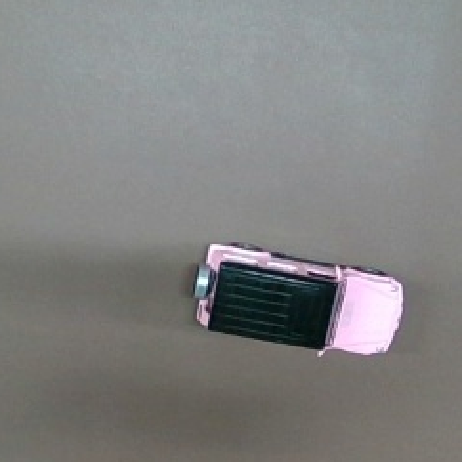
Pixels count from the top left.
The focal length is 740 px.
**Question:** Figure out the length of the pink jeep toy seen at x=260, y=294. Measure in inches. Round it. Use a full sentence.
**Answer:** The maximum extent of the pink jeep toy seen at x=260, y=294 is roughly 5 inches.

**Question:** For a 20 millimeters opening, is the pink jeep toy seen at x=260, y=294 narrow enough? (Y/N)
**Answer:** N

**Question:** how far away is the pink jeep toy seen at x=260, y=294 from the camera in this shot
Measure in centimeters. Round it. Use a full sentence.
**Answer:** In camera coordinates, the pink jeep toy seen at x=260, y=294 has a depth of 43 centimeters.

